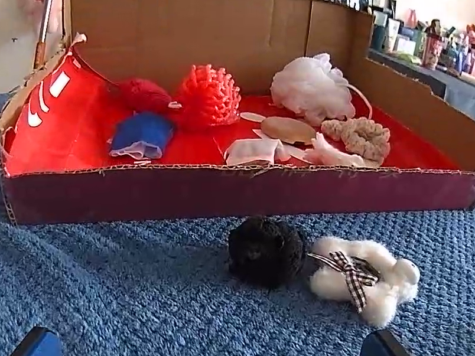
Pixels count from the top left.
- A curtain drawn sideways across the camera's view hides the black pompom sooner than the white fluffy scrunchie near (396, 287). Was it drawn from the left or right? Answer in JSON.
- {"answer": "left"}
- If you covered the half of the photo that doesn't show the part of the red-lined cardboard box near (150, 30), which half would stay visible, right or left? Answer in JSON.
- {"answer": "left"}
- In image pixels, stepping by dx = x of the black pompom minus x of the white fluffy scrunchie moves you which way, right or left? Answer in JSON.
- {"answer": "left"}
